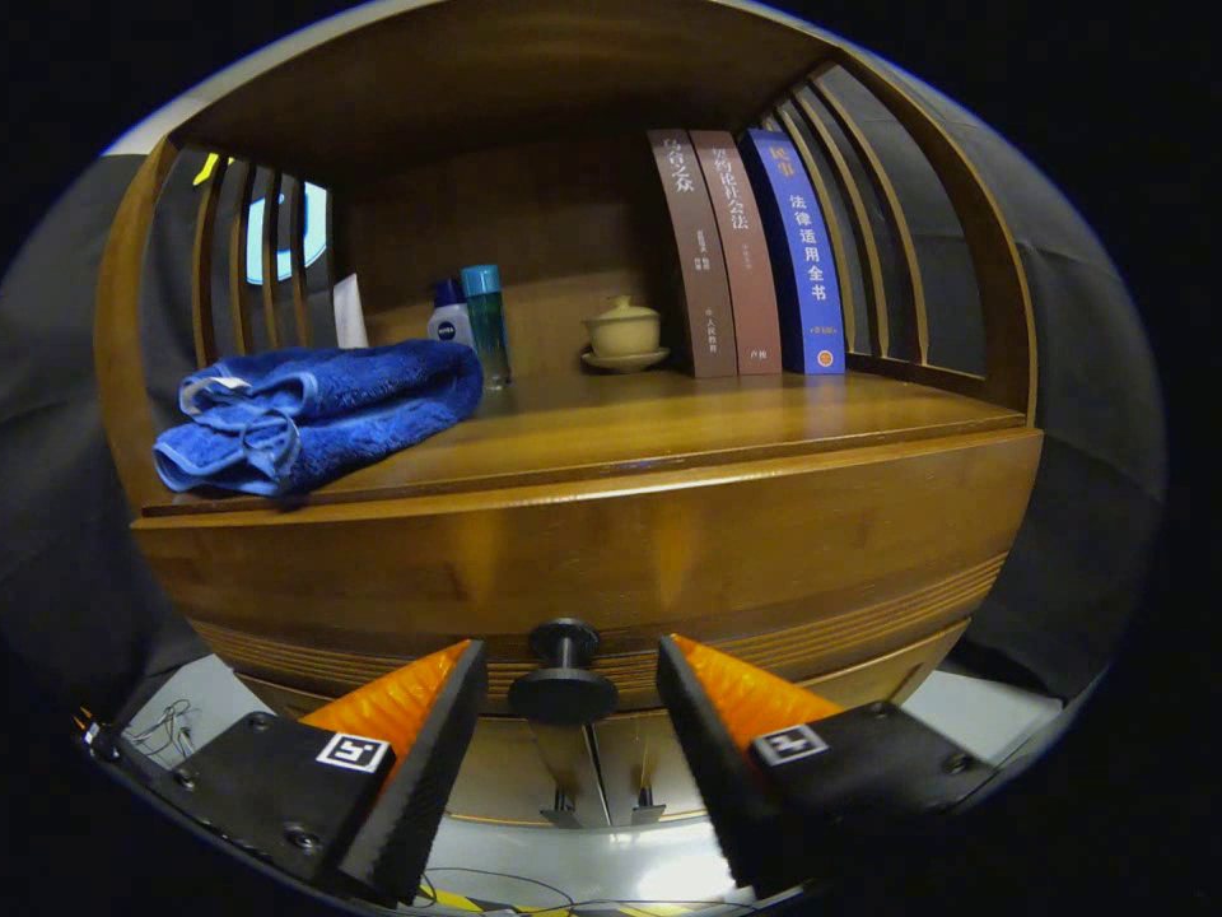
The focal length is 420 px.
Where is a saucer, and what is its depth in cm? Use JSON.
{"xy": [625, 361], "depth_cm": 36.4}
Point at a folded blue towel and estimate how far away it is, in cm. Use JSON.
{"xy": [317, 414], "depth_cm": 16.6}
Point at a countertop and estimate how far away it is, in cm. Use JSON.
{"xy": [712, 420], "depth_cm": 17.4}
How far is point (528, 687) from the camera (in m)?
0.116
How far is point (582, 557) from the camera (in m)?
0.132
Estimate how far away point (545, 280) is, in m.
0.419
